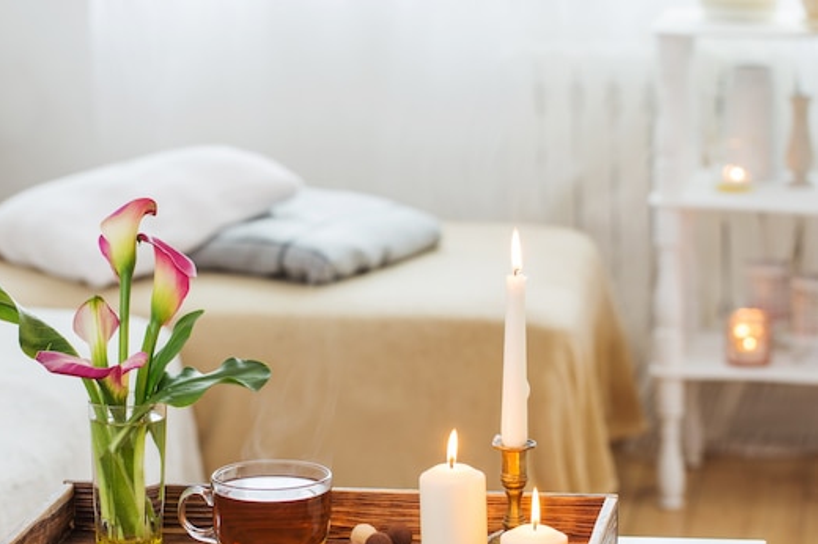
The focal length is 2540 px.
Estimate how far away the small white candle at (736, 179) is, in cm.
391.0
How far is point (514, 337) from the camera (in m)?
2.150
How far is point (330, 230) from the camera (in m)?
3.698
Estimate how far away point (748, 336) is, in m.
3.921
